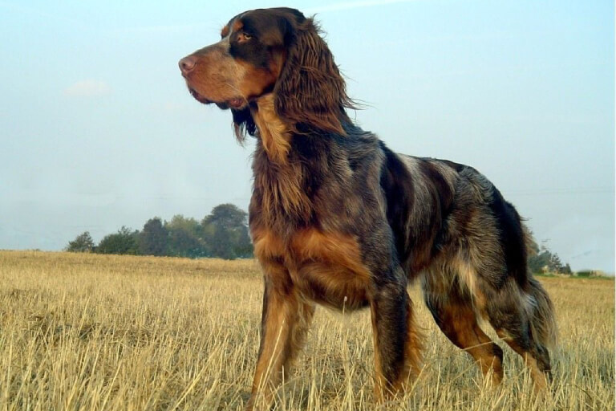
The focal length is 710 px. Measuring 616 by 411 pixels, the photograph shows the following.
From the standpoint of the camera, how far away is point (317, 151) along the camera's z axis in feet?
14.1

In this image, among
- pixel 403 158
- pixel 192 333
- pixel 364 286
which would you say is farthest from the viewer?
pixel 192 333

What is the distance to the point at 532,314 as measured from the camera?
575cm

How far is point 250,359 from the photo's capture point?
18.0 feet

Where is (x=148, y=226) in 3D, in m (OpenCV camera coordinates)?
(-12.17, 1.62, 54.31)

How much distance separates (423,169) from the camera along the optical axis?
5359 millimetres

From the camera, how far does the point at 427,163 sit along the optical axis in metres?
5.53

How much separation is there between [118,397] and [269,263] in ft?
4.96

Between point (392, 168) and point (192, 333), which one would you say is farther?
point (192, 333)

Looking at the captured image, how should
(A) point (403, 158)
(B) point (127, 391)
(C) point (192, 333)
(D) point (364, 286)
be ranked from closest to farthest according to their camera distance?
1. (B) point (127, 391)
2. (D) point (364, 286)
3. (A) point (403, 158)
4. (C) point (192, 333)

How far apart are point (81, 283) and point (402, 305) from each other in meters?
8.54

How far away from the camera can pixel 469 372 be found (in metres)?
5.62

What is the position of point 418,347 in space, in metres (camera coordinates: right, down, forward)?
(0.68, 0.87, 4.35)

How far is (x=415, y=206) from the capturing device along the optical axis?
195 inches

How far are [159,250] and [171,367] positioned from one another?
48835 mm

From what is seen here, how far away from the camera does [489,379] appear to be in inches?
184

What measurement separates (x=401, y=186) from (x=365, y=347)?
204 centimetres

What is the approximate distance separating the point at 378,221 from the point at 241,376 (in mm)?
1521

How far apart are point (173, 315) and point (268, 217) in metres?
4.16

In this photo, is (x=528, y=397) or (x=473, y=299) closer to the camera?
(x=528, y=397)

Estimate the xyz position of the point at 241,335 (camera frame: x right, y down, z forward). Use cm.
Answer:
(-64, 126, 690)

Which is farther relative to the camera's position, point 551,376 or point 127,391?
point 551,376

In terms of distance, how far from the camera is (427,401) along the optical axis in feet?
13.4
